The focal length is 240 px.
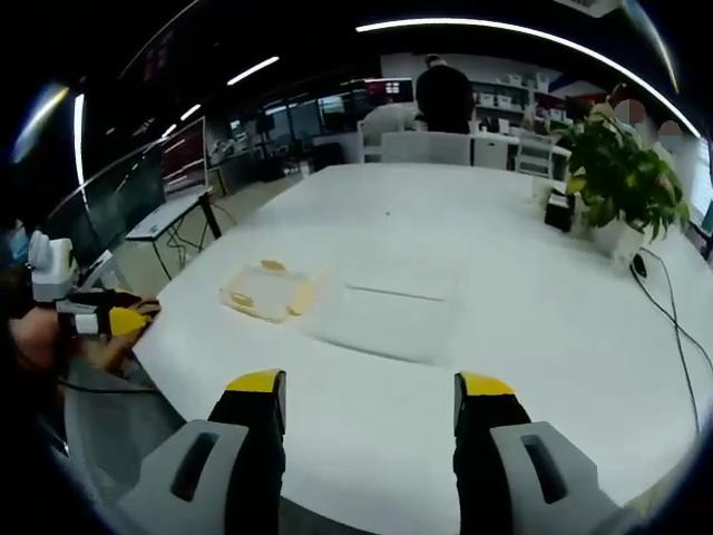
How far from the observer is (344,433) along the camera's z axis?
20.0 centimetres

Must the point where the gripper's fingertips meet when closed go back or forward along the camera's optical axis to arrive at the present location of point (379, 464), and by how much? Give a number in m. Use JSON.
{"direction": "forward", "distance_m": 0.042}

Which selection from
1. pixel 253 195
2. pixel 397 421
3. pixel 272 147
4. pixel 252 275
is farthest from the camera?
pixel 272 147

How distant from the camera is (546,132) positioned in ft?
9.238

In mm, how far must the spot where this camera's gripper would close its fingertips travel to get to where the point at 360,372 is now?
145

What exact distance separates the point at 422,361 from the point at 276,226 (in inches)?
20.97

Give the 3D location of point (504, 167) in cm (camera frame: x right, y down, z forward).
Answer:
(162.9, -122.9, 225.9)

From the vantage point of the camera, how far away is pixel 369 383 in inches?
9.62

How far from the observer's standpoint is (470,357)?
0.826 feet

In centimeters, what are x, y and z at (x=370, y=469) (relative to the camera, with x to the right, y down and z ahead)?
(0.3, 18.9, 16.5)

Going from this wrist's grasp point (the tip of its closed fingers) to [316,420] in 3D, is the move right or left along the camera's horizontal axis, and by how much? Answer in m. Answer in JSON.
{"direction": "left", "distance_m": 0.065}

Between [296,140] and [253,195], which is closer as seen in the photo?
[253,195]

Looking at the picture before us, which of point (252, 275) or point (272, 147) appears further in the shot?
point (272, 147)

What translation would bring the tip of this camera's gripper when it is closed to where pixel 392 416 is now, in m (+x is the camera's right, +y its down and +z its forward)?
(0.015, 0.095, 0.083)

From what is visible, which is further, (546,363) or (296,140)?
(296,140)

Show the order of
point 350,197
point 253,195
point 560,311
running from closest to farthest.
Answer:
point 560,311
point 350,197
point 253,195

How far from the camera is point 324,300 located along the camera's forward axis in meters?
0.362

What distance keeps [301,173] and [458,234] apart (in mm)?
4815

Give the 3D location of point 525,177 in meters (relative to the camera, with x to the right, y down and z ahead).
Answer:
(0.685, -0.404, 0.792)

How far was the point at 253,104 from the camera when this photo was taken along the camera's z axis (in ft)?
12.380

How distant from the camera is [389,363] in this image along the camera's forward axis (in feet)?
0.863

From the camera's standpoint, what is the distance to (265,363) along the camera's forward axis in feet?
0.904

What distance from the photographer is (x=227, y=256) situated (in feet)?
1.724

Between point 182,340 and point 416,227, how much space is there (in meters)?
0.531

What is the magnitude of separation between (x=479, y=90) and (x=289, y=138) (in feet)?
14.475

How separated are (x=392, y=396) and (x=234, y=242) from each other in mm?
579

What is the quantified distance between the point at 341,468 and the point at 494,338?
9.33 inches
